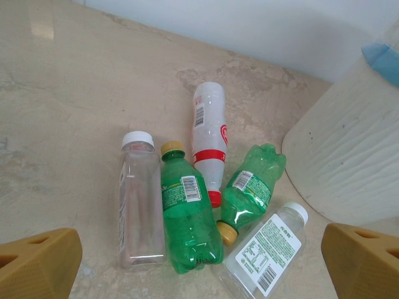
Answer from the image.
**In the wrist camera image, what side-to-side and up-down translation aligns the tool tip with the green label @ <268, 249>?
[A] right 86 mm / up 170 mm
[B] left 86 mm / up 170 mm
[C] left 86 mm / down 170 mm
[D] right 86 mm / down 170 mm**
D

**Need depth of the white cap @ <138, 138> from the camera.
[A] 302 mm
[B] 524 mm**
A

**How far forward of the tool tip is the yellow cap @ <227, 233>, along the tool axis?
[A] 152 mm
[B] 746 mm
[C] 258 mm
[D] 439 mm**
A

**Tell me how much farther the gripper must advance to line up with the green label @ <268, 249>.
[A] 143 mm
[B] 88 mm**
A

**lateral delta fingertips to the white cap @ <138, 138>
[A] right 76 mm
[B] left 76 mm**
B

